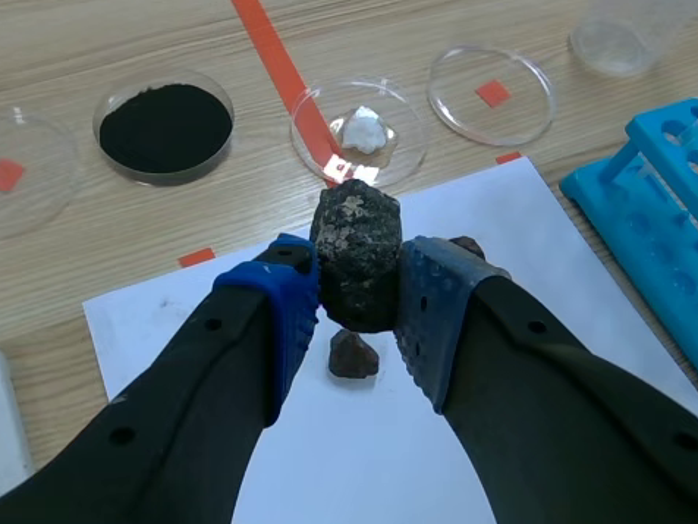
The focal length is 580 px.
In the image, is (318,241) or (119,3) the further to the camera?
(119,3)

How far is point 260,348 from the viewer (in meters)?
0.112

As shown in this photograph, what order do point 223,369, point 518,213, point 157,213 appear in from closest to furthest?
point 223,369 < point 157,213 < point 518,213

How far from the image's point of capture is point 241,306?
0.356 feet

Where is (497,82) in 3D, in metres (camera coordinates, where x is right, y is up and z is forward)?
(0.107, 0.130, 0.427)

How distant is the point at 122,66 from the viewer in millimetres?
387

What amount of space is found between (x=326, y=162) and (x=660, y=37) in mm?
249

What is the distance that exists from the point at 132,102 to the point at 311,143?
121mm

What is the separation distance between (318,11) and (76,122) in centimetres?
19.8

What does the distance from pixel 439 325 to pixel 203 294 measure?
21.6 cm

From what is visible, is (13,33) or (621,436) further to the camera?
(13,33)

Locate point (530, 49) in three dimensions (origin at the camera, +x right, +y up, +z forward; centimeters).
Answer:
(13.7, 16.2, 44.9)

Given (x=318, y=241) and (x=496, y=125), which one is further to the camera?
(x=496, y=125)

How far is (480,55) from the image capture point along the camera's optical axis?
43.8 cm

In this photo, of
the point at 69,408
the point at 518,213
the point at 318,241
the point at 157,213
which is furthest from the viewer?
the point at 518,213

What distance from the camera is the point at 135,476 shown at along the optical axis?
69 millimetres

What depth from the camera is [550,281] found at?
35.2cm

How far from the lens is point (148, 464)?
0.233 ft

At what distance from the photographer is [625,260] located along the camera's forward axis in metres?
0.356

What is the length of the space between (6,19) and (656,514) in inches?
18.59

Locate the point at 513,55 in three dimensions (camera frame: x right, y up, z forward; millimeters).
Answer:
(123, 155, 443)

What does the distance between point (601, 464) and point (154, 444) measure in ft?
0.201

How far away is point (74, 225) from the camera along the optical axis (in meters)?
0.325
